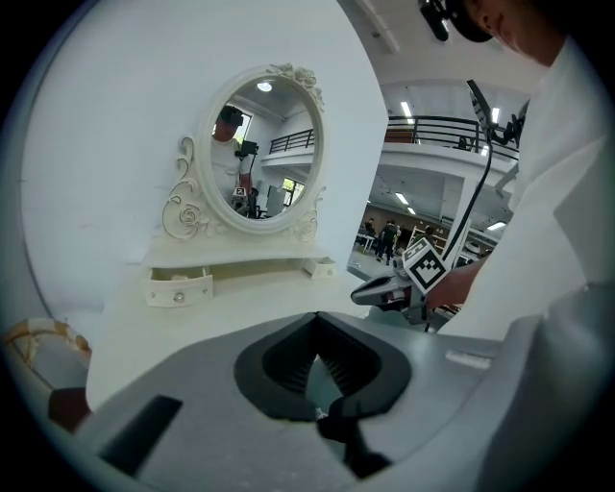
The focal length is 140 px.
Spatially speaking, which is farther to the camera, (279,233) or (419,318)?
(279,233)

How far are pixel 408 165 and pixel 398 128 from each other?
119.9cm

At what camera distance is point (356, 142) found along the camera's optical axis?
2.670 feet

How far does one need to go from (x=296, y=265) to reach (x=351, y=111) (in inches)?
37.88

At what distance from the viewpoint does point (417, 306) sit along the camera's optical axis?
21.8 centimetres

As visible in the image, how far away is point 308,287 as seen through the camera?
0.567 meters

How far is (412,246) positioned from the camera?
265mm

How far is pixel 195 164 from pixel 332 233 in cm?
80.7

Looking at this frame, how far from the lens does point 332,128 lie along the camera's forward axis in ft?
2.071

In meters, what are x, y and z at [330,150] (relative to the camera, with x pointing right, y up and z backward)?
(0.102, 0.492, -0.673)

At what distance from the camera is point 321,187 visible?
702 millimetres

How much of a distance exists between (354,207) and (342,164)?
363mm

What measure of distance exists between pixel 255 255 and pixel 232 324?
246 mm

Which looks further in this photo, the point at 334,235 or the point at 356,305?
the point at 334,235

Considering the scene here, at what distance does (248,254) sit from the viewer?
0.476 meters

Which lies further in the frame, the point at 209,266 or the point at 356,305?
the point at 356,305

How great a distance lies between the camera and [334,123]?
629 millimetres

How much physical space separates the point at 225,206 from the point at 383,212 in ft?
18.945

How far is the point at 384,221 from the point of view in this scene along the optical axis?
5174 millimetres

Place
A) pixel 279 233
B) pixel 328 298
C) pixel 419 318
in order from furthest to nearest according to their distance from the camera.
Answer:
1. pixel 279 233
2. pixel 328 298
3. pixel 419 318

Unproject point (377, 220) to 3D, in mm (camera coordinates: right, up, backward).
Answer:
(2555, 928, -5231)

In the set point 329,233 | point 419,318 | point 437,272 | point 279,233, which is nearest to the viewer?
point 437,272

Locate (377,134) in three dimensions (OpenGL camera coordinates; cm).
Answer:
(55.7, 92.7, -97.5)
